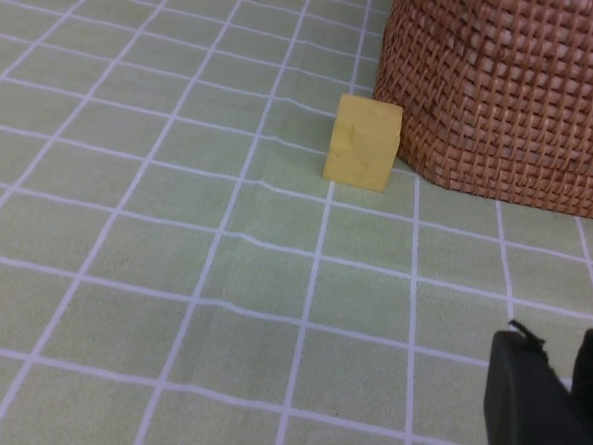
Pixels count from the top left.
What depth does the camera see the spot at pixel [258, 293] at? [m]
0.239 metres
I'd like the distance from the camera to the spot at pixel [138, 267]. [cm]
24.0 centimetres
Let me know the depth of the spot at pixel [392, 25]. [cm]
31.1 centimetres
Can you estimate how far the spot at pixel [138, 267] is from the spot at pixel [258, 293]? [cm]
5.1 centimetres
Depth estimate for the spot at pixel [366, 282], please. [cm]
25.3 centimetres
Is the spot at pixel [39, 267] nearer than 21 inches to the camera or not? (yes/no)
Yes
